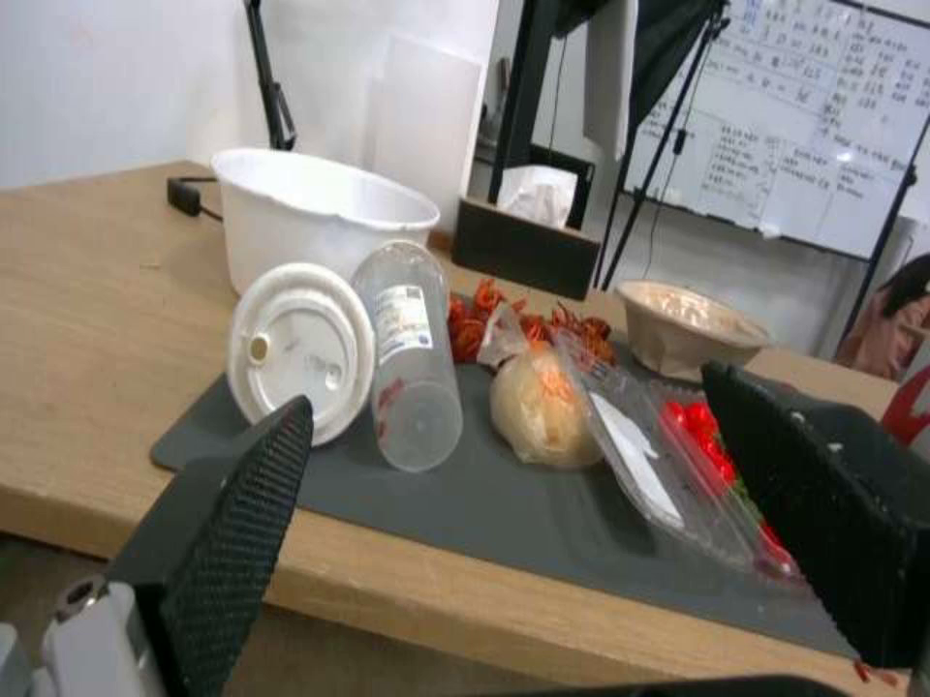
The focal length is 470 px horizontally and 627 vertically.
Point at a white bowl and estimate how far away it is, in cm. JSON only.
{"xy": [266, 206], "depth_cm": 37.2}
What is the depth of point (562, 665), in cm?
23.4
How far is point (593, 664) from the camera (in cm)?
23.3
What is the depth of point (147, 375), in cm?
31.3
